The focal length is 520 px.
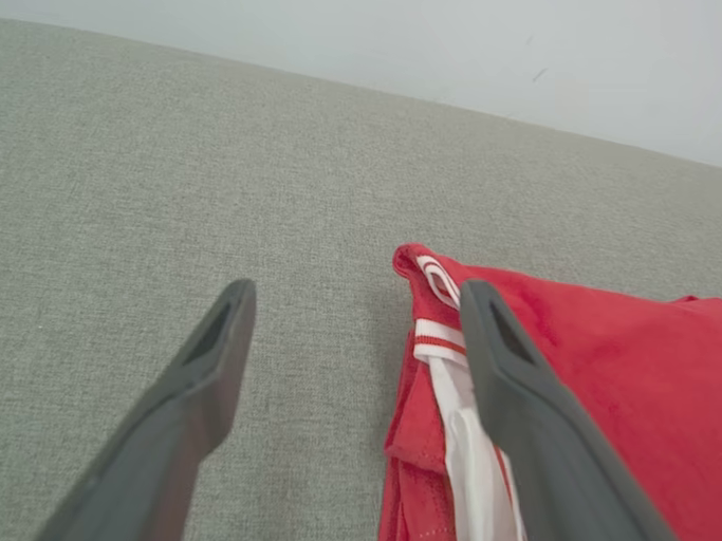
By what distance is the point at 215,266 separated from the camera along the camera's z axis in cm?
24.3

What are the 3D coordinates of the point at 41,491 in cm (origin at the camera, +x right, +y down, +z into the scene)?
(-10.6, 7.4, 17.0)

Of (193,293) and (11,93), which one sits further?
(11,93)

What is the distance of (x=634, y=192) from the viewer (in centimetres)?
41.9

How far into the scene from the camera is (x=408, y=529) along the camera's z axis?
0.183 meters

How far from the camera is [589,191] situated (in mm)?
394

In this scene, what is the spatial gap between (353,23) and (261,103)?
258 mm

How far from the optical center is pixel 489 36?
587mm

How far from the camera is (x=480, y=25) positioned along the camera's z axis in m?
0.579

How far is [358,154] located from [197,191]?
0.378ft

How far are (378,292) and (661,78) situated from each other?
59.8 centimetres

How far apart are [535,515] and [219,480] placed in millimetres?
146

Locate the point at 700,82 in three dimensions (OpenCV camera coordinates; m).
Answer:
(0.442, -0.245, 0.657)

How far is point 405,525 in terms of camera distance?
18.7 centimetres

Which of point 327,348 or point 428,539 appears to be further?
point 327,348

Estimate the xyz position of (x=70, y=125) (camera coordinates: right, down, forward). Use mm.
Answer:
(-171, -85, 291)

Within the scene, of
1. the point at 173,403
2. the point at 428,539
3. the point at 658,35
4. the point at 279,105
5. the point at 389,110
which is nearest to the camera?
the point at 173,403

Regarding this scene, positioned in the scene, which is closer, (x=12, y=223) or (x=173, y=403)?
(x=173, y=403)

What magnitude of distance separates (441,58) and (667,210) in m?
0.317

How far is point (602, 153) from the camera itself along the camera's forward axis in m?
0.477

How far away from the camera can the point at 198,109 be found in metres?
0.337

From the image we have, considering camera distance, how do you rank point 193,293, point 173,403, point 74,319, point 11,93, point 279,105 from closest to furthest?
point 173,403 → point 74,319 → point 193,293 → point 11,93 → point 279,105

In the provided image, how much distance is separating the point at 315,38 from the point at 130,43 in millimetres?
231
